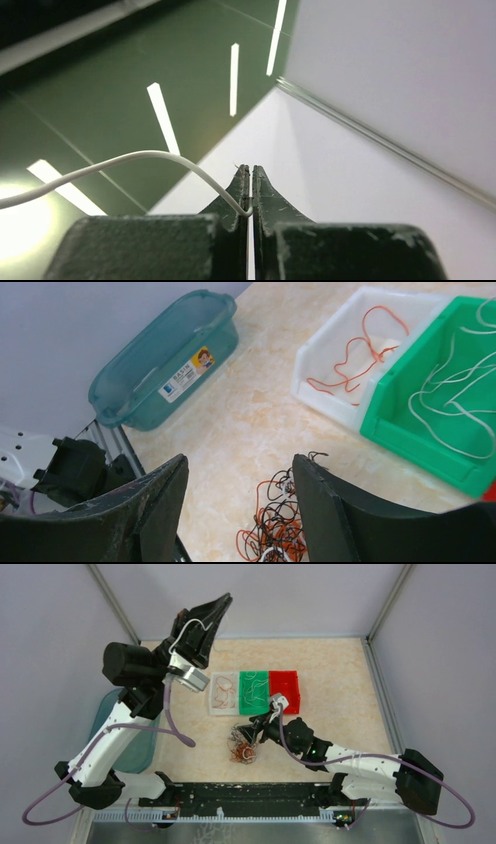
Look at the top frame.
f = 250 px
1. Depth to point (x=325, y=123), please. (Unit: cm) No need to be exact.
90cm from the camera.
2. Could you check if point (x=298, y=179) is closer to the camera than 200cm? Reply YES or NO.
YES
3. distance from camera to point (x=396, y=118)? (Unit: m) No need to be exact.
Estimated at 0.79m.
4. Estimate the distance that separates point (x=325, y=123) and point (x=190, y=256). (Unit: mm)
My estimate is 911mm.
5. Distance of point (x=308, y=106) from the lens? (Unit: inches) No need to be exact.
That's 37in.
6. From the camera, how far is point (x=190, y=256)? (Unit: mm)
I'd estimate 33mm.
